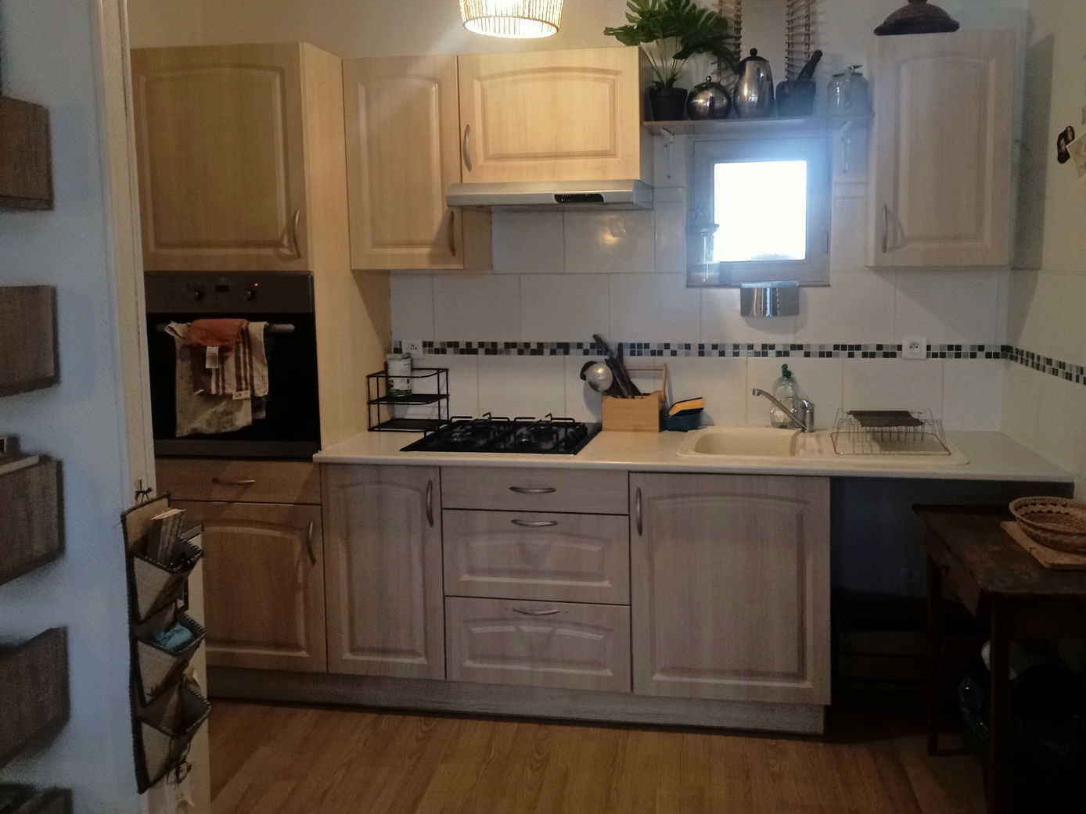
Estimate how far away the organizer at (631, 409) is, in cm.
357.7
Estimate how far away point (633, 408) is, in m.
3.503
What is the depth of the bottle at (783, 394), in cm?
349.9
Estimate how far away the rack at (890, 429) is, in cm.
329.9
